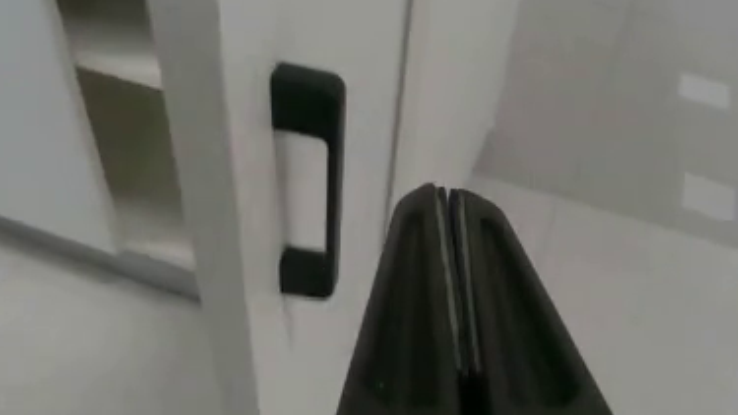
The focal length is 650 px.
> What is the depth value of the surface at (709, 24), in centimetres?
96.9 centimetres
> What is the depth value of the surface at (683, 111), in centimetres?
106.0 centimetres
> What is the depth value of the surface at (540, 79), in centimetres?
113.6 centimetres
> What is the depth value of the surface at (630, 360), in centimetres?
101.4 centimetres
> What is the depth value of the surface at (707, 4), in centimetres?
95.4 centimetres
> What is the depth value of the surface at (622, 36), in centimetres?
103.3 centimetres
